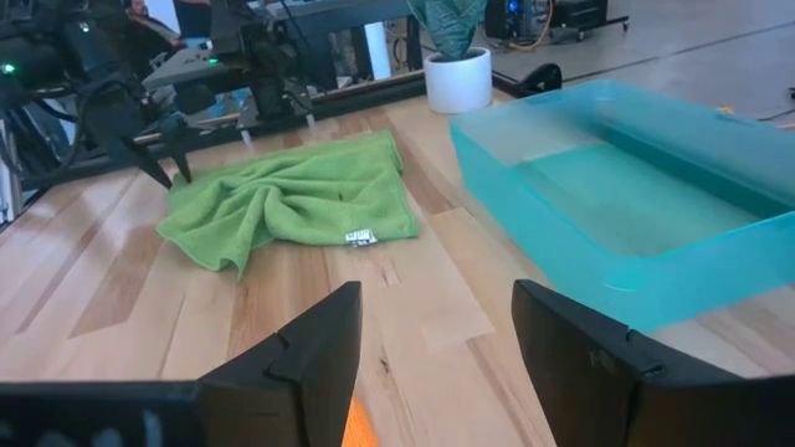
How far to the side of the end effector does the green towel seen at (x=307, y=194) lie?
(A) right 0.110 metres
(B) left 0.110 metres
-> B
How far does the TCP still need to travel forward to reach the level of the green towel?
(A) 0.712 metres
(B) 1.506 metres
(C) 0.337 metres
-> C
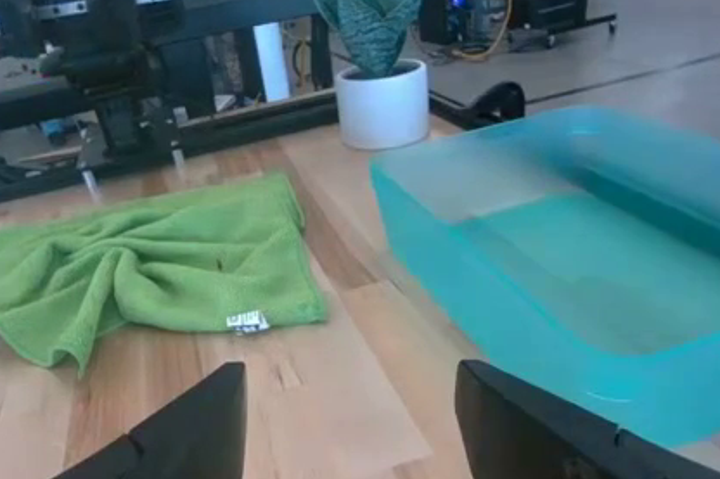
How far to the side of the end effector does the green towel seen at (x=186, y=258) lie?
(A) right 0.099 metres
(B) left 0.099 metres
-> B
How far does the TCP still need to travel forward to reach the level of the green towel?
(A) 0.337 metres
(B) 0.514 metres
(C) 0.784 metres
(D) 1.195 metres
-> A
